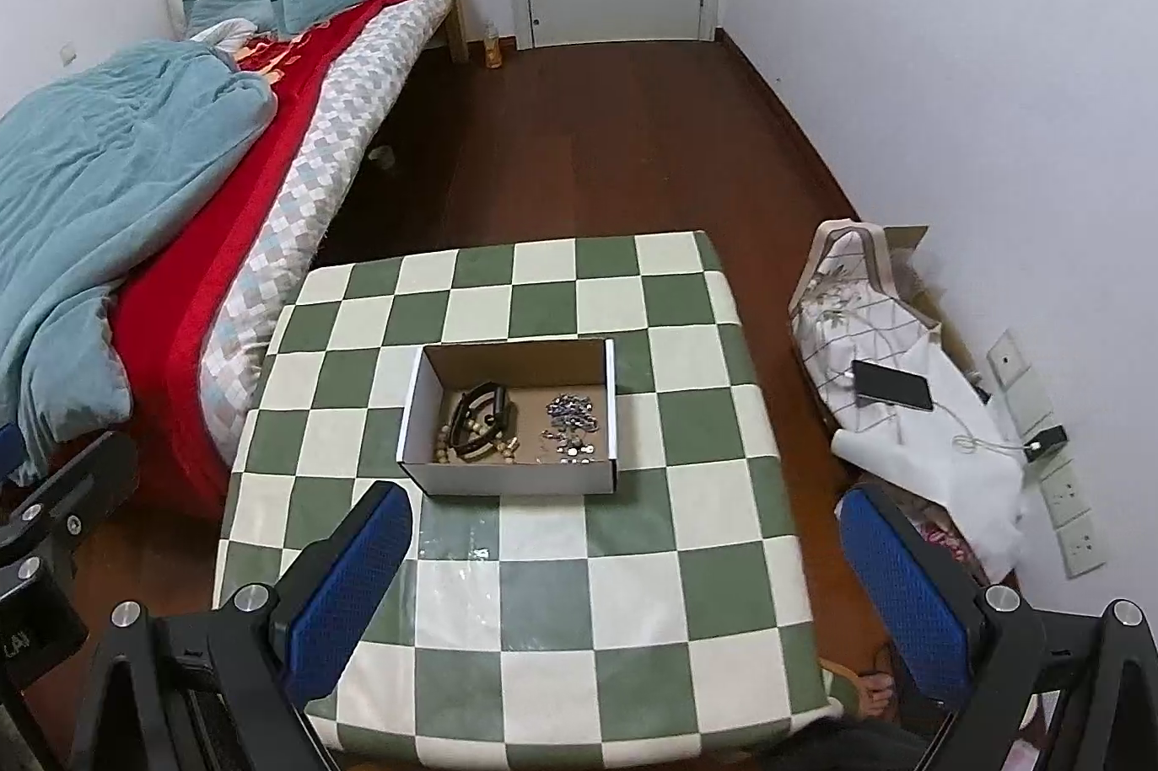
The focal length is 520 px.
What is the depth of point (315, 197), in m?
0.747
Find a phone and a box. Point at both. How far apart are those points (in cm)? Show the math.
Phone: at (879, 383), depth ~ 78.2 cm
Box: at (536, 372), depth ~ 49.3 cm
Difference in the image plane ~ 50.4 cm
Depth difference = 78.2 - 49.3 = 28.9 cm
Straight-line distance = sqrt(difference in the image plane**2 + depth difference**2) = sqrt(50.4**2 + 28.9**2) = 58.1 cm
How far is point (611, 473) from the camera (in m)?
0.411
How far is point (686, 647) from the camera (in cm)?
36.1
